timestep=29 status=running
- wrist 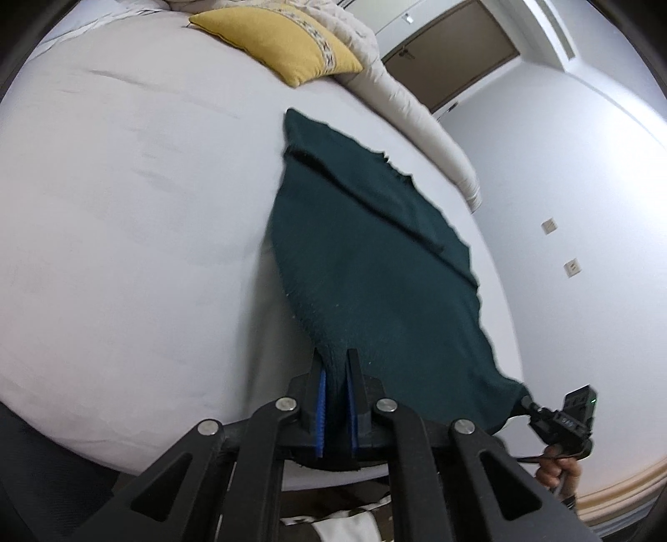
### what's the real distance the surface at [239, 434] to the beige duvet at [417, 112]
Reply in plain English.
Straight-line distance, the surface at [239, 434] to the beige duvet at [417, 112]: 1.007 meters.

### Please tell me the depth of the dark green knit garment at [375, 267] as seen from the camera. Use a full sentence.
Relative to the camera, the dark green knit garment at [375, 267] sits at a depth of 0.297 meters.

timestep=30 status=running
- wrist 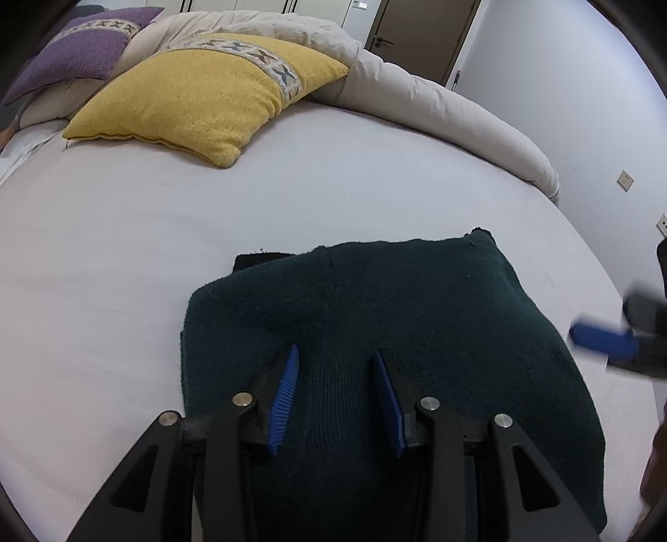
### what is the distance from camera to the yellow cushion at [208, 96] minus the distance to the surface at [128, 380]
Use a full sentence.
The yellow cushion at [208, 96] is farther from the camera than the surface at [128, 380] by 0.113 meters.

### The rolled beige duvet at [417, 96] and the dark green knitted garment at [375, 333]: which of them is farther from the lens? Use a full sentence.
Of the two, the rolled beige duvet at [417, 96] and the dark green knitted garment at [375, 333], the farther is the rolled beige duvet.

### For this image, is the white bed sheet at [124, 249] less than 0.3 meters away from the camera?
Yes.

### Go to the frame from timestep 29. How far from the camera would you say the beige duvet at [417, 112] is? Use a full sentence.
By my estimate, the beige duvet at [417, 112] is 0.730 meters from the camera.

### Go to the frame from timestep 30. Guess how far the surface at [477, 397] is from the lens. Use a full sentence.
Relative to the camera, the surface at [477, 397] sits at a depth of 0.112 meters.

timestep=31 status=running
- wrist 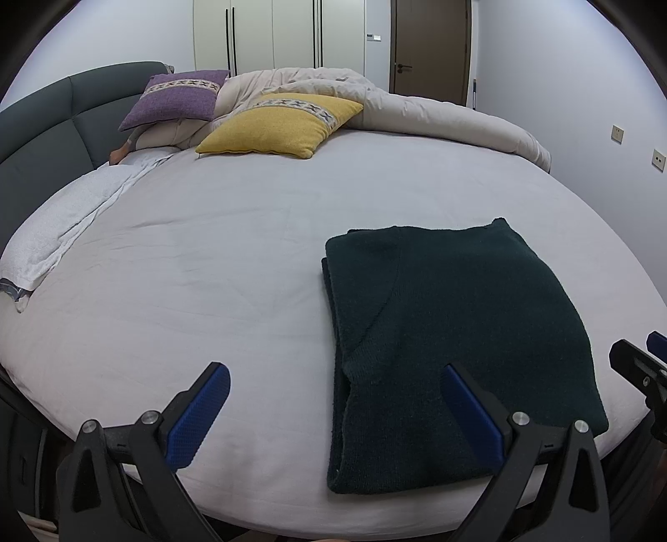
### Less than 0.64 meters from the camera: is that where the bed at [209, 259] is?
Yes.

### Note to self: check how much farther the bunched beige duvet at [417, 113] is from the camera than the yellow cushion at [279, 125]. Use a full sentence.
Subtracting the depth of the yellow cushion at [279, 125] from that of the bunched beige duvet at [417, 113] gives 0.113 meters.

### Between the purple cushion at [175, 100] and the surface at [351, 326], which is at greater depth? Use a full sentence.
Of the purple cushion at [175, 100] and the surface at [351, 326], the camera is farther from the purple cushion at [175, 100].

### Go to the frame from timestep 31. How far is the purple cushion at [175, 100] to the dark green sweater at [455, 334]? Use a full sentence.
The distance from the purple cushion at [175, 100] to the dark green sweater at [455, 334] is 1.136 meters.

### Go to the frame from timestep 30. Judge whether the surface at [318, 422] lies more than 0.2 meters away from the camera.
No.

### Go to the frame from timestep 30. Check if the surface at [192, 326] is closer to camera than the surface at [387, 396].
No.

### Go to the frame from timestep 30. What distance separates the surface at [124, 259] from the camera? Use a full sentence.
The distance from the camera to the surface at [124, 259] comes out to 0.129 meters.

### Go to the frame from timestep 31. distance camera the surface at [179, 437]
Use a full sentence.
From the lens, the surface at [179, 437] is about 0.060 meters away.

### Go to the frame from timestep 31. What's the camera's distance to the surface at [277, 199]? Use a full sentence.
By my estimate, the surface at [277, 199] is 0.396 meters from the camera.

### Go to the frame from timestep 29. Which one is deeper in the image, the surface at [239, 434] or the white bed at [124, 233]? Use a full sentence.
Comparing how far the white bed at [124, 233] and the surface at [239, 434] are from the camera, the farther is the white bed at [124, 233].

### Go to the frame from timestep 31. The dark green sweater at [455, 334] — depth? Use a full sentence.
Seen from the camera, the dark green sweater at [455, 334] lies at a depth of 0.191 meters.

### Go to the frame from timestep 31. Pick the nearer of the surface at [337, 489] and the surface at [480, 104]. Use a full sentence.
Of the surface at [337, 489] and the surface at [480, 104], the shallower in depth is the surface at [337, 489].

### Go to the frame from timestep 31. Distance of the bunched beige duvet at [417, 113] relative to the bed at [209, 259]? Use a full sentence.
The distance separating the bed at [209, 259] and the bunched beige duvet at [417, 113] is roughly 0.814 meters.

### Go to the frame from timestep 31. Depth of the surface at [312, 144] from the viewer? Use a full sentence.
Along the camera's viewing axis, the surface at [312, 144] is 0.572 meters out.

